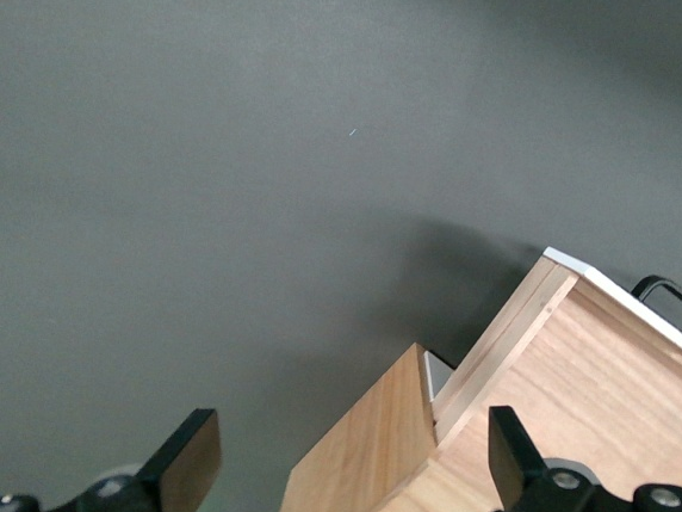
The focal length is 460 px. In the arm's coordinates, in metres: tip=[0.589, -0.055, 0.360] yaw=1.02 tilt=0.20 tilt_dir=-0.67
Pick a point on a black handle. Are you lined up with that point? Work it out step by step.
Black handle: pixel (650, 282)
Going straight down, the gripper lands at: (383, 225)
Gap right in the picture ~ 0.235 m
Gap up in the picture ~ -0.027 m
Picture right, in the arm's axes = (cos(yaw), sin(yaw)) = (cos(1.02), sin(1.02)) = (0.523, 0.852)
Picture up, in the arm's axes = (-sin(yaw), cos(yaw)) = (-0.852, 0.523)
Move = gap right * picture right + gap up * picture up = 0.235 * (0.523, 0.852) + (-0.027) * (-0.852, 0.523) = (0.146, 0.186) m
Goal = tip + move = (0.589, -0.055) + (0.146, 0.186) = (0.735, 0.131) m
Distance to move = sqrt(0.146**2 + 0.186**2) = 0.236 m
Lined up (within 0.02 m)? 0.236 >= 0.02, so no
